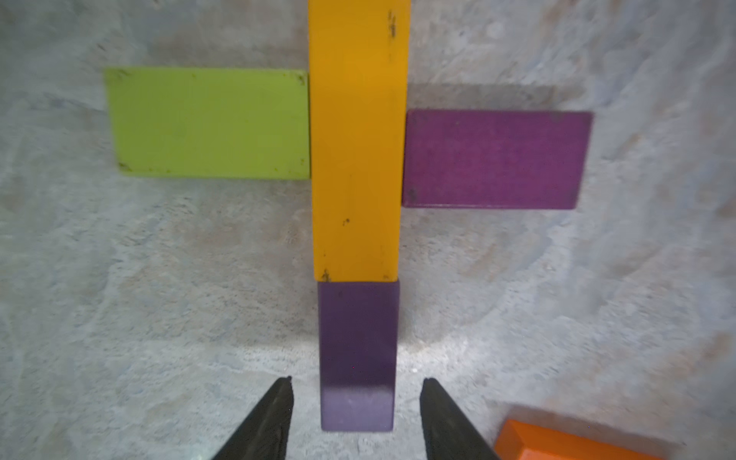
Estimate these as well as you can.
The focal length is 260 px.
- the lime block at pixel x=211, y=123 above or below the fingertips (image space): Above.
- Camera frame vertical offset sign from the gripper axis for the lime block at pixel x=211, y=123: Up.
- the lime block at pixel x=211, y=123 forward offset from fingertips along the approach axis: 0.9 in.
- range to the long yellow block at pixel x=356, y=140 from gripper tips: 3.2 in.
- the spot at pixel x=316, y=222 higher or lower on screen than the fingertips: Higher.
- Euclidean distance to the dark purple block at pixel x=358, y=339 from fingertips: 0.7 in.
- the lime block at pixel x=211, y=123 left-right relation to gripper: Left.
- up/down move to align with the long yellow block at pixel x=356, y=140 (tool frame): Up: 3.1 in.
